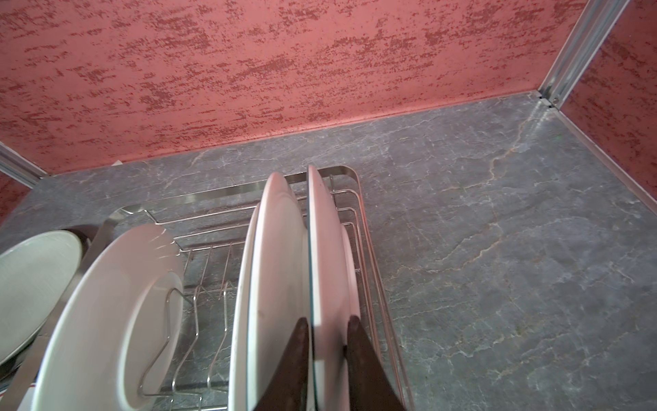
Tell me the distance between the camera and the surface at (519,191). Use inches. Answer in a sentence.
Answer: The surface at (519,191) appears at a camera distance of 12.8 inches.
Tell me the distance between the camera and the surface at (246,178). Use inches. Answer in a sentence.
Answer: The surface at (246,178) appears at a camera distance of 17.3 inches.
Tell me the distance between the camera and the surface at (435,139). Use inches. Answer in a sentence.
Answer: The surface at (435,139) appears at a camera distance of 16.1 inches.
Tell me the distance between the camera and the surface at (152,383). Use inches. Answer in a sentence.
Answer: The surface at (152,383) appears at a camera distance of 7.8 inches.
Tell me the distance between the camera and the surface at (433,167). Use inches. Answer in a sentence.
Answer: The surface at (433,167) appears at a camera distance of 14.8 inches.
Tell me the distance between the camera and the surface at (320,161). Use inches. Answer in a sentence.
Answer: The surface at (320,161) appears at a camera distance of 16.9 inches.
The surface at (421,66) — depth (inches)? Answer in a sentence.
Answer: Relative to the camera, the surface at (421,66) sits at a depth of 16.6 inches.
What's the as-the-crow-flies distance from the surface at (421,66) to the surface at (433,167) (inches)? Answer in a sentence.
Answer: Measured point to point, the surface at (421,66) and the surface at (433,167) are 7.2 inches apart.
